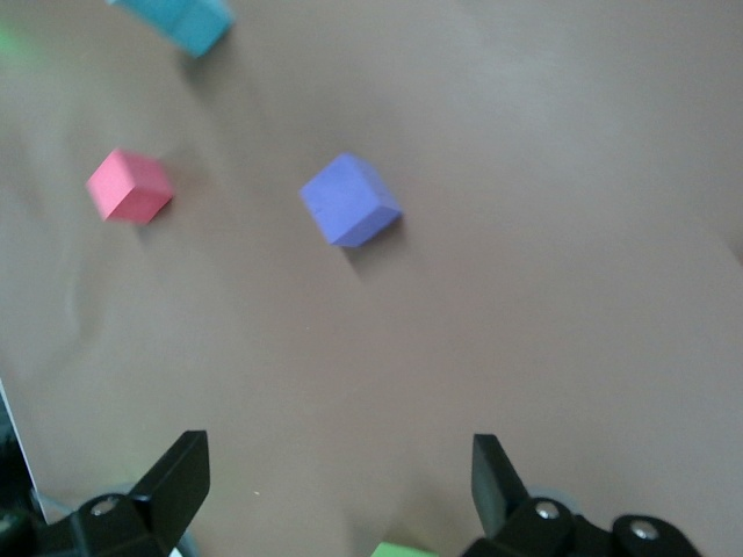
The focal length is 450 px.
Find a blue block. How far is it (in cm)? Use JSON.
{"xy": [352, 205], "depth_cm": 40.2}
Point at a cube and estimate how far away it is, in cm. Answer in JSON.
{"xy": [194, 23], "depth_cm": 50.8}
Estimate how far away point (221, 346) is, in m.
0.538
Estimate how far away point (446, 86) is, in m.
0.427
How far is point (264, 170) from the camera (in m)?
0.512
